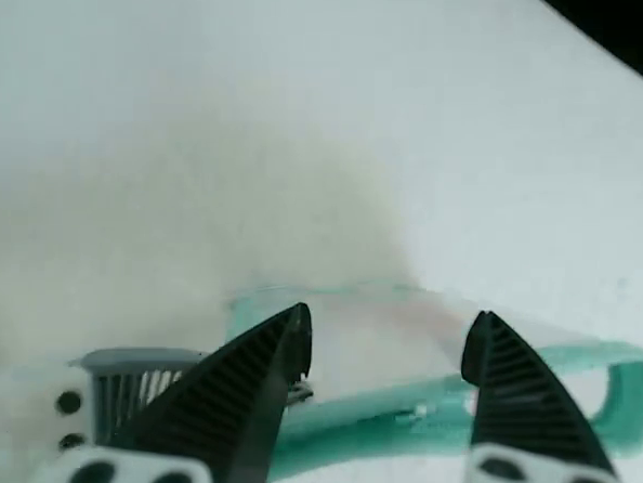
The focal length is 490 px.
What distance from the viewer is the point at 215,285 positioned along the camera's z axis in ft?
1.068

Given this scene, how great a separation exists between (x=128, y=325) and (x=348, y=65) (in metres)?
0.245

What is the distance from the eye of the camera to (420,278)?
338 millimetres

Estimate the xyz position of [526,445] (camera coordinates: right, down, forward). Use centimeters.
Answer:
(3.5, 3.5, 8.3)

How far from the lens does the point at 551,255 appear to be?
1.153ft

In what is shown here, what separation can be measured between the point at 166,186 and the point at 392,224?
0.159m

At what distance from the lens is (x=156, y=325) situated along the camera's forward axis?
1.039ft

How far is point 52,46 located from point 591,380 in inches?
17.64

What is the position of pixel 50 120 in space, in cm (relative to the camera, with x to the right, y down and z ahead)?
(-18.8, -8.4, 34.4)

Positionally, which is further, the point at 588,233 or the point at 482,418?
the point at 588,233

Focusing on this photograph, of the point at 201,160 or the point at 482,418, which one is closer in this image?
the point at 482,418

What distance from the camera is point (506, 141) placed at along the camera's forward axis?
14.58 inches

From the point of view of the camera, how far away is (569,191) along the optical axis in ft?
1.197

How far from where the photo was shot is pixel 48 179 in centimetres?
33.3

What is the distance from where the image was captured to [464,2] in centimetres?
39.8

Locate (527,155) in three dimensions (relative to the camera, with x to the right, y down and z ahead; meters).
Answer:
(0.157, -0.065, 0.369)

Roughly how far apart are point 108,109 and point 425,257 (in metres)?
0.247

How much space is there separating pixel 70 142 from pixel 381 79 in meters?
0.228

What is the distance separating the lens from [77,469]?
0.075 m

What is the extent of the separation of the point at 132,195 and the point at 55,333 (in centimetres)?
10.0

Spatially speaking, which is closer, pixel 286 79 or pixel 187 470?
pixel 187 470
